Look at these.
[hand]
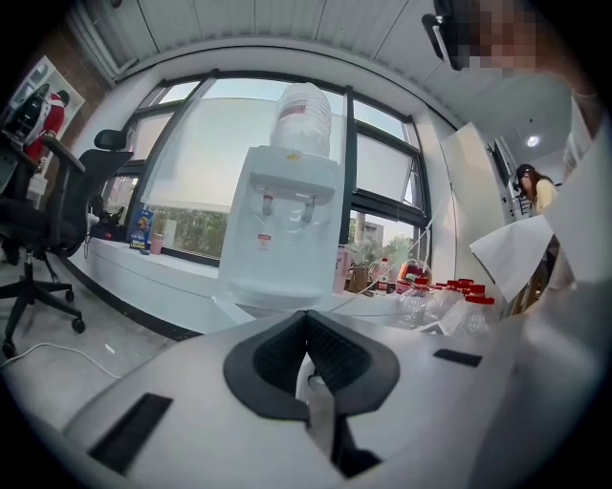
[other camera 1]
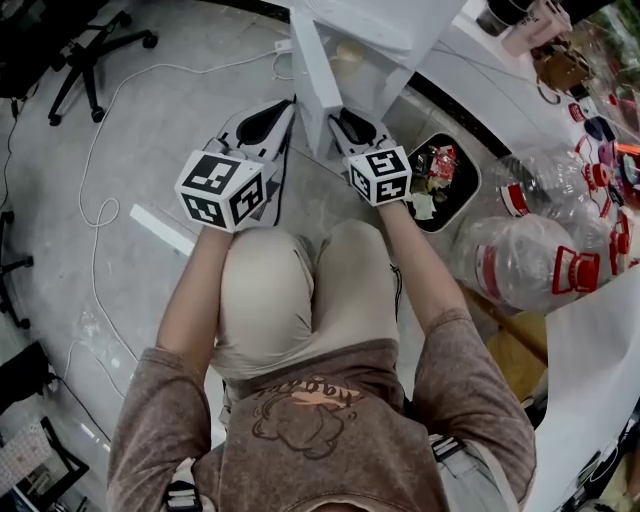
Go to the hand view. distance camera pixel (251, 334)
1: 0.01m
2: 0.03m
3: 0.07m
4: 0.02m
3
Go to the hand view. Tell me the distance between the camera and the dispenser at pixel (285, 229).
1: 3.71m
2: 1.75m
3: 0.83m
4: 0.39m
4
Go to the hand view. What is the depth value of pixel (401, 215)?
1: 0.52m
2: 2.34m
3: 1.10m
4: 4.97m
3
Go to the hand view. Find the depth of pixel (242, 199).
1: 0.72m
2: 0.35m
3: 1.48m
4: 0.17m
2
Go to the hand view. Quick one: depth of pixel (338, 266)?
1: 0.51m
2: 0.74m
2
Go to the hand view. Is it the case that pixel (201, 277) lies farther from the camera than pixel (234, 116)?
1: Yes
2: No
2
